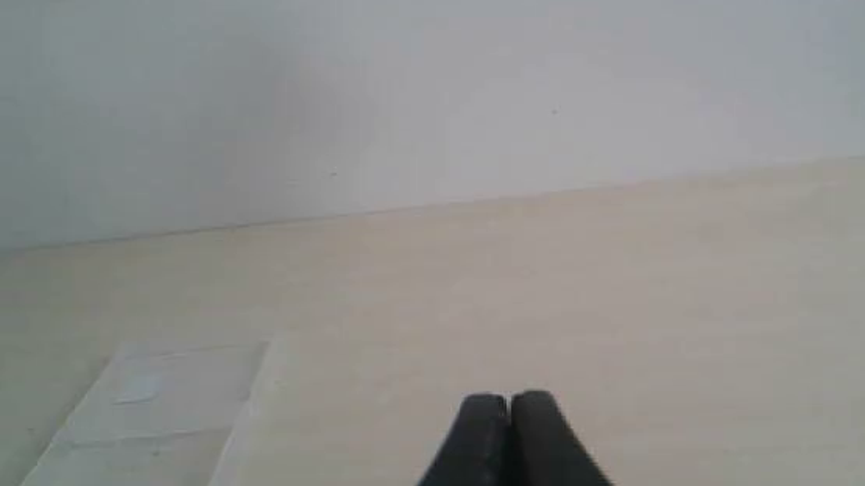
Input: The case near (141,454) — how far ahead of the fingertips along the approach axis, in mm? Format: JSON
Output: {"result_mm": 280}
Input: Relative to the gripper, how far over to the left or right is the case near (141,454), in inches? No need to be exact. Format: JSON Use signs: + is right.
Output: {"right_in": -8}
